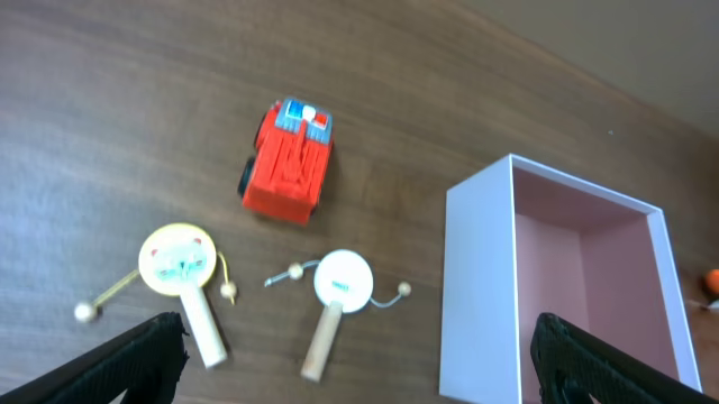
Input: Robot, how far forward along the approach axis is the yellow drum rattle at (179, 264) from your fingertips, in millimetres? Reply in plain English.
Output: The forward distance from the fingertips along the tool axis to the yellow drum rattle at (179, 264) is 139 millimetres.
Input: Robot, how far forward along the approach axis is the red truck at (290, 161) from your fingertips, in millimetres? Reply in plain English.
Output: The forward distance from the fingertips along the tool axis to the red truck at (290, 161) is 162 millimetres.
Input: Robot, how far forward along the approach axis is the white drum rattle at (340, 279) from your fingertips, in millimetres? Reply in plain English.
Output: The forward distance from the fingertips along the tool axis to the white drum rattle at (340, 279) is 167 millimetres.
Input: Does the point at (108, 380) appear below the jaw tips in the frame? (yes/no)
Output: Yes.
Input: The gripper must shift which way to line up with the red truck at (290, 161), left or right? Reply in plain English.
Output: In this image, the red truck at (290, 161) sits on the gripper's left.
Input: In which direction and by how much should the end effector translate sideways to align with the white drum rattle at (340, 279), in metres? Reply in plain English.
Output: Taken left-right from the claw, the white drum rattle at (340, 279) is located 0.015 metres left.
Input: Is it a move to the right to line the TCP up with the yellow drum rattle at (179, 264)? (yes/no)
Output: No
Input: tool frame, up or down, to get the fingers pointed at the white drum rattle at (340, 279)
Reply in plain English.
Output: For pointing at the white drum rattle at (340, 279), the required vertical shift in gripper coordinates is down.
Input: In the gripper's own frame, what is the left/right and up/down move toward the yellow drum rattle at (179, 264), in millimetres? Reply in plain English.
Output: To center the yellow drum rattle at (179, 264) on the tool axis, the gripper moves 127 millimetres left and 79 millimetres down.
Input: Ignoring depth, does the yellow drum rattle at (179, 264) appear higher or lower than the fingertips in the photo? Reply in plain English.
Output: The yellow drum rattle at (179, 264) is higher in the photo.
